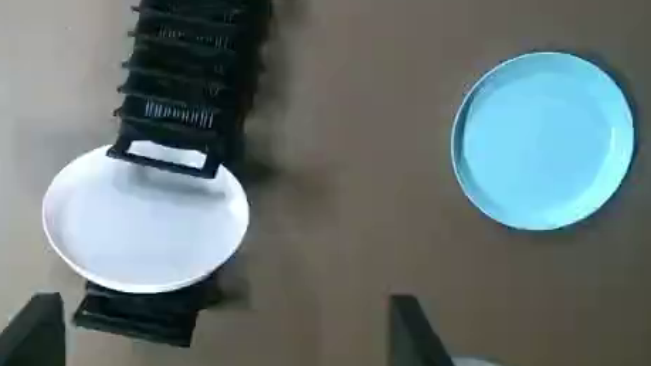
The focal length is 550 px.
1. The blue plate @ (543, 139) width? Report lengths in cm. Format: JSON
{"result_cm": 18.4}
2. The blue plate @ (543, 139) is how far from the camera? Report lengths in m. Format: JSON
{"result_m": 0.571}
